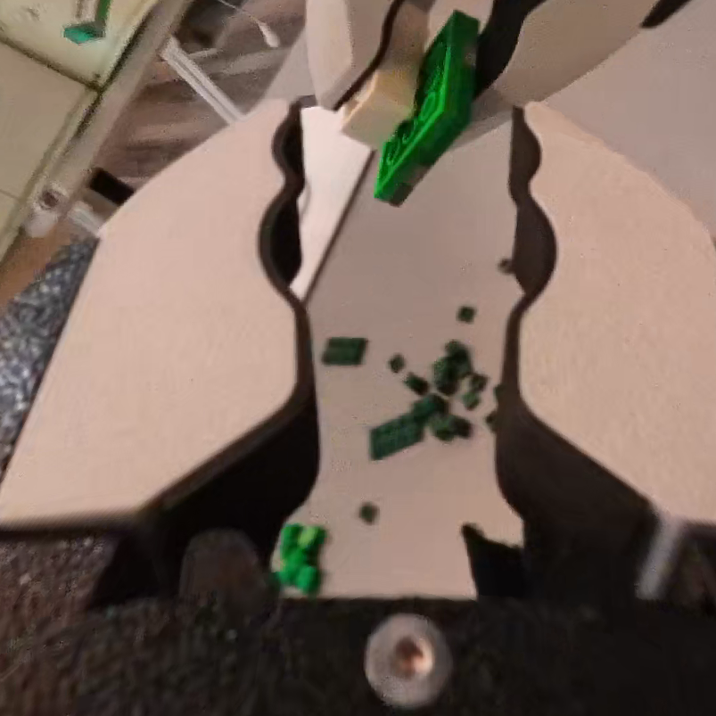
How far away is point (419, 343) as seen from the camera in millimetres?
408

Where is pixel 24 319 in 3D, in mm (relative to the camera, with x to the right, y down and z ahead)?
(-37, -6, 85)

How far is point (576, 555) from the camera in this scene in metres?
0.067

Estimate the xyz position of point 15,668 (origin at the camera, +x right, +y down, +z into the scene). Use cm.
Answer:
(-2.3, 1.9, 5.8)

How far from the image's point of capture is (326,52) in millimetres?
141

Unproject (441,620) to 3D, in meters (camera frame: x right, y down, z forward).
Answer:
(0.006, 0.017, 0.059)

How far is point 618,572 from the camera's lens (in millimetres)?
68

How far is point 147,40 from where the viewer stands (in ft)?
1.453

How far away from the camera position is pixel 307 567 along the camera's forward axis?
388 millimetres

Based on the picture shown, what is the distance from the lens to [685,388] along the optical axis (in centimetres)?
7.6

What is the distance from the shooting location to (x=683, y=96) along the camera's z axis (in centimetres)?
34.4

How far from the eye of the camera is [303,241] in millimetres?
516
